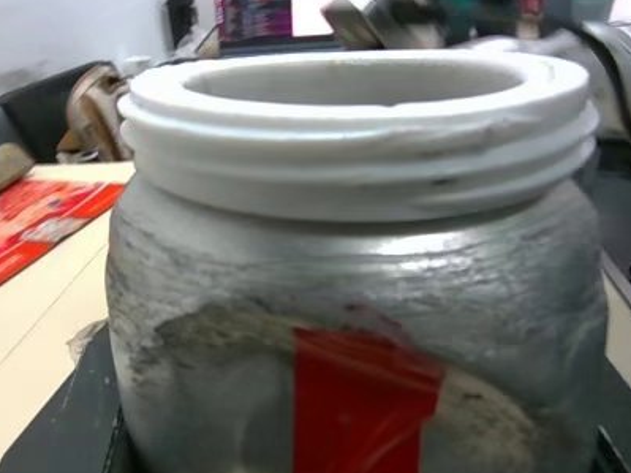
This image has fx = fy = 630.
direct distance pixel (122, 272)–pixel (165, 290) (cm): 0.7
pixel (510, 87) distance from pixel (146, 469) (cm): 5.7
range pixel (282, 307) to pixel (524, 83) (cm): 3.6
